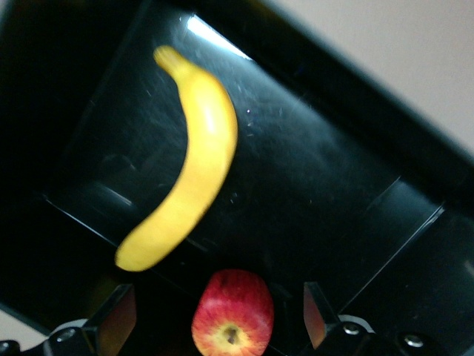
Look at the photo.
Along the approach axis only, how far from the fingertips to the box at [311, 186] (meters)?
0.088 meters or so.
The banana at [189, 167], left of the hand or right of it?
Confirmed: left.
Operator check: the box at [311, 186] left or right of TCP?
Right for the box at [311, 186].
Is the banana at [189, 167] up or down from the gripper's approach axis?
Go up.
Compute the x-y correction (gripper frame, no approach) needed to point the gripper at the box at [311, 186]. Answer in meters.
You'd move 0.072 meters right and 0.050 meters up.
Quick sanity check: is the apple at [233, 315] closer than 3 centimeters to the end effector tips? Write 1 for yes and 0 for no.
0
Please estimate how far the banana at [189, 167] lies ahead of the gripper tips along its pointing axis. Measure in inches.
Around 2.2 inches to go.
